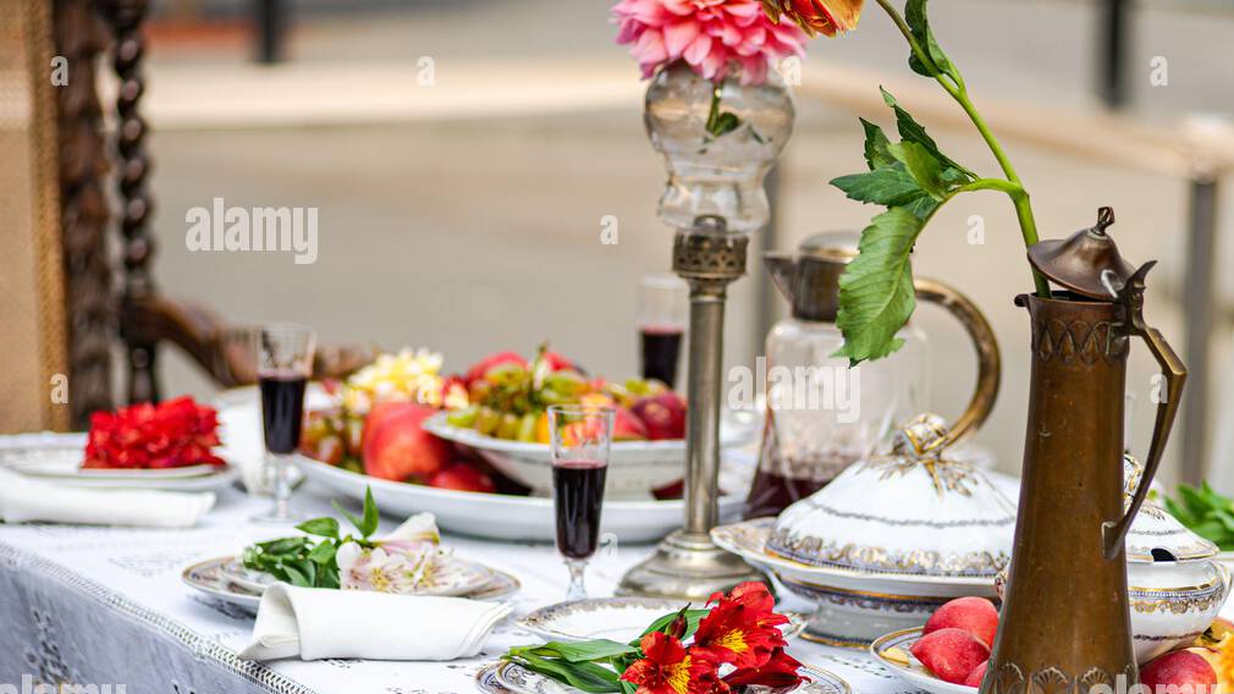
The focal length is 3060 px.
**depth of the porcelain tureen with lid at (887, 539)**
2.12 meters.

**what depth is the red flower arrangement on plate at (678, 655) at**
1.89 meters.

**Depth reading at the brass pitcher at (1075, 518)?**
1.81 meters.

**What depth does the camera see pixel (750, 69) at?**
2.21 meters.

